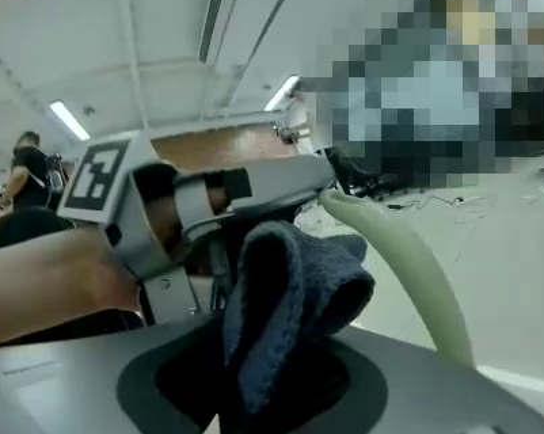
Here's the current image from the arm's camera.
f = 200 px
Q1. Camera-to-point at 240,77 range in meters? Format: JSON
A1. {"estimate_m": 3.19}

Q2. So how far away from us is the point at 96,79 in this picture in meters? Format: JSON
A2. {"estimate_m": 2.02}

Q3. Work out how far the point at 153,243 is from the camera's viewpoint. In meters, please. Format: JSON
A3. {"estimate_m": 0.11}

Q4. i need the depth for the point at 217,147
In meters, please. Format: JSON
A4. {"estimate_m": 4.31}

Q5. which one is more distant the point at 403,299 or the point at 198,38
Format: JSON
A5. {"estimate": "point at 198,38"}

